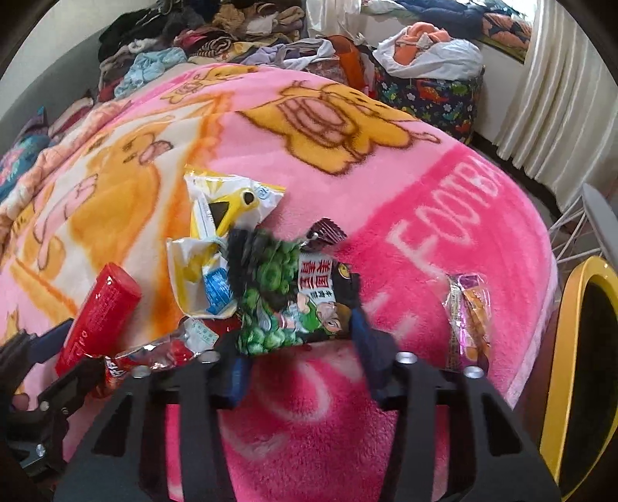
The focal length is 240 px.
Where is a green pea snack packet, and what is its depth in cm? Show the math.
Location: (294, 297)
Edges: (233, 293), (359, 276)
Size in pixels = sqrt((359 - 233)^2 + (293 - 276)^2) = 127 px
True size: about 6.2 cm
Depth = focal length * true size / size in pixels = 240 * 6.2 / 127 = 11.7 cm
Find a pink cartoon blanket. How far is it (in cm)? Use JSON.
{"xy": [421, 208], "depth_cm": 16.1}
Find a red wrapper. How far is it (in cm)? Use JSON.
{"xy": [114, 295], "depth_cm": 9.7}
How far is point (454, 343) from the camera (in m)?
0.092
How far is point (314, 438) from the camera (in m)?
0.087
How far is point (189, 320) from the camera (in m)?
0.108
